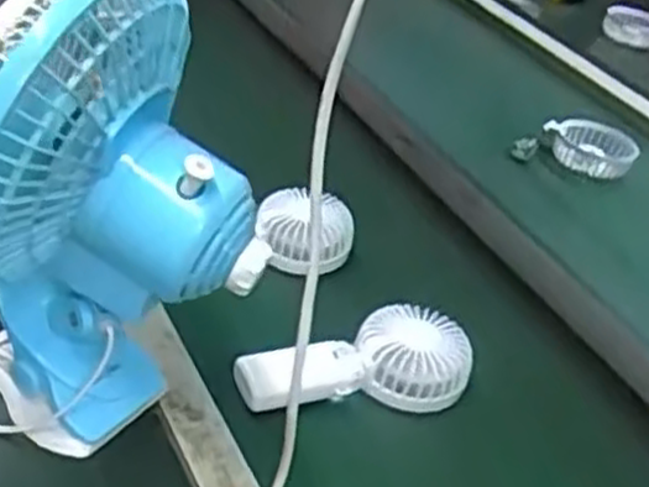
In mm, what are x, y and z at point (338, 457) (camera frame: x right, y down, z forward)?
(8, 153, 667)

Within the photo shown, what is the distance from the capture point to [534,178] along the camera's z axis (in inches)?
42.65

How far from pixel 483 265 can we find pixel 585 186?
158 millimetres

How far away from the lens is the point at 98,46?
0.451 metres

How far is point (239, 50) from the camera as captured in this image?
1.408 meters

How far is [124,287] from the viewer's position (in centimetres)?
53.7

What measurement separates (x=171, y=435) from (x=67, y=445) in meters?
0.083

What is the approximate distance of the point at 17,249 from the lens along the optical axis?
1.616ft

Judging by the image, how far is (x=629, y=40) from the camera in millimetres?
1414

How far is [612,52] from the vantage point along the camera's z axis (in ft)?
4.678

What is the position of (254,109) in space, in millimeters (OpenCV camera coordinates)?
(-116, -211, 1483)

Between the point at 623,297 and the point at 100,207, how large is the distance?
72.0cm

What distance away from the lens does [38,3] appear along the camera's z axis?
1.476 feet

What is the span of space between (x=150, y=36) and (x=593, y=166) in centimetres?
72.1

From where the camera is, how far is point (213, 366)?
841 mm

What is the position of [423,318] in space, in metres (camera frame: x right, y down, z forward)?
(0.072, 0.058, 0.727)
